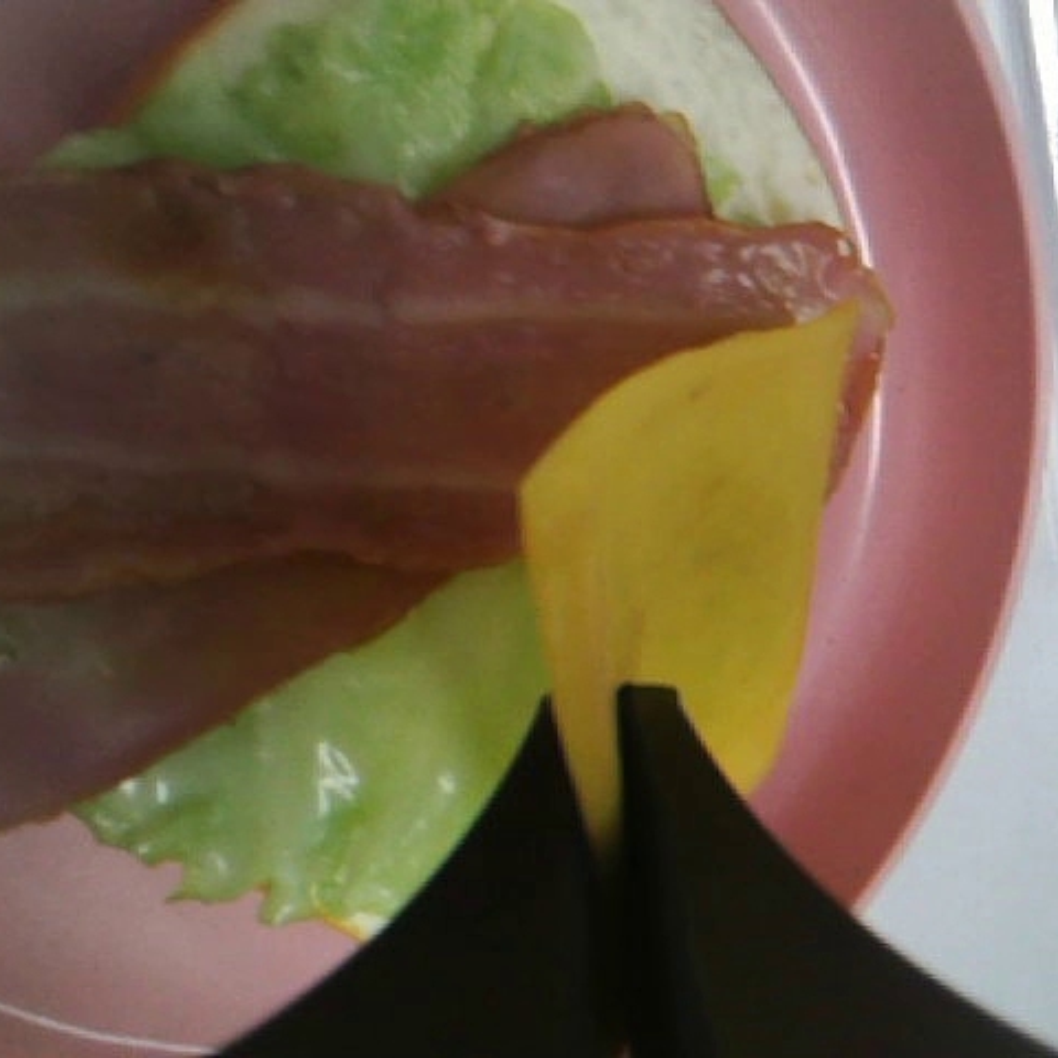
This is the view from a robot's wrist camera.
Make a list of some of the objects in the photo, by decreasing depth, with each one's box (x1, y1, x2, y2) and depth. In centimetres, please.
- green lettuce leaf: [48, 0, 606, 932]; 13.8 cm
- bacon slice: [436, 104, 710, 227]; 13.7 cm

